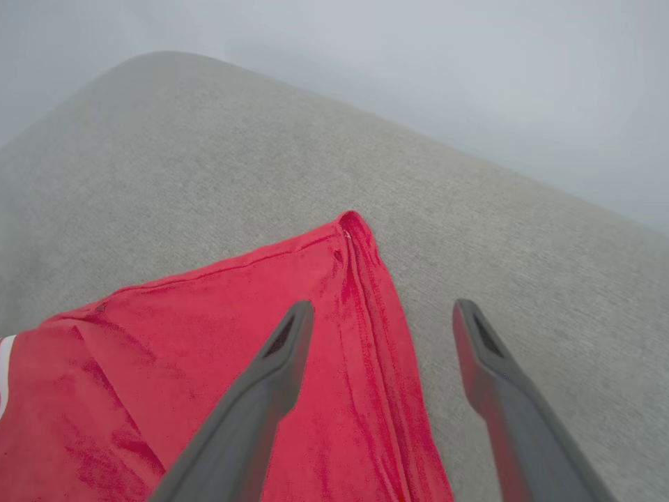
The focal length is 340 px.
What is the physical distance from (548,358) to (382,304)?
114 millimetres

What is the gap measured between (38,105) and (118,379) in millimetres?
825

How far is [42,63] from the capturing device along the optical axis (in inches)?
29.93

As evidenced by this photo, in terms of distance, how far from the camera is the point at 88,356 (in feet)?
0.863

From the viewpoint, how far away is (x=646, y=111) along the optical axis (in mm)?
294

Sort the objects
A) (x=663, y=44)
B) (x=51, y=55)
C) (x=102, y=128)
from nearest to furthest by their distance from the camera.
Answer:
(x=663, y=44), (x=102, y=128), (x=51, y=55)

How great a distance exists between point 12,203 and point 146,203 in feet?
0.518

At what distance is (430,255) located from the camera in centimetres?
26.1

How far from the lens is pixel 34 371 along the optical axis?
26.9 cm

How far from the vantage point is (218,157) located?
353 millimetres

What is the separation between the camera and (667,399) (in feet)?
0.613

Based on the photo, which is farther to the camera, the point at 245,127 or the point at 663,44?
the point at 245,127

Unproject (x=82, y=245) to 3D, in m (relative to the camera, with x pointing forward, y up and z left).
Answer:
(0.322, 0.005, 0.217)

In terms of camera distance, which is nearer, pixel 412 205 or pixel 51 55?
pixel 412 205

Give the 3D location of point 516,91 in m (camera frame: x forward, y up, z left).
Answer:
(0.359, 0.175, -0.199)

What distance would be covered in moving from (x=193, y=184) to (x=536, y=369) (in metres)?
0.319

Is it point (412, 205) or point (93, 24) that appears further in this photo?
point (93, 24)

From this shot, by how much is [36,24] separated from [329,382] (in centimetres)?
93.3

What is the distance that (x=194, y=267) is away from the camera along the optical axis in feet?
0.940

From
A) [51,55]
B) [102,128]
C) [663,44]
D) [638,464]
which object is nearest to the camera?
[638,464]

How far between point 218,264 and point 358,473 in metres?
0.177

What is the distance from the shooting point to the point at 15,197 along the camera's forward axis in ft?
1.240

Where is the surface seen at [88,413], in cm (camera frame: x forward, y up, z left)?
(24.5, -10.8, 16.3)
